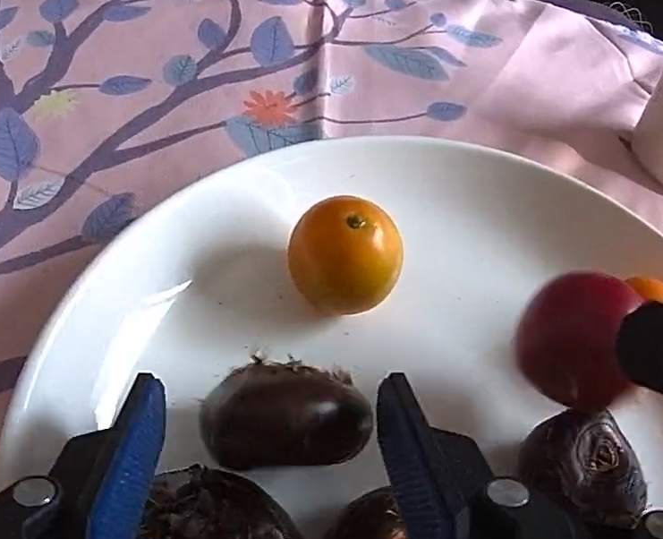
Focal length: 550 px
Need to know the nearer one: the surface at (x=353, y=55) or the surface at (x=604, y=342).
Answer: The surface at (x=604, y=342), I think.
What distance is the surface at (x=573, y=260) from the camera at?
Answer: I'd estimate 209 millimetres.
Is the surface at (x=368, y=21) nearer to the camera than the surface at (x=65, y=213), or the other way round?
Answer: The surface at (x=65, y=213) is closer.
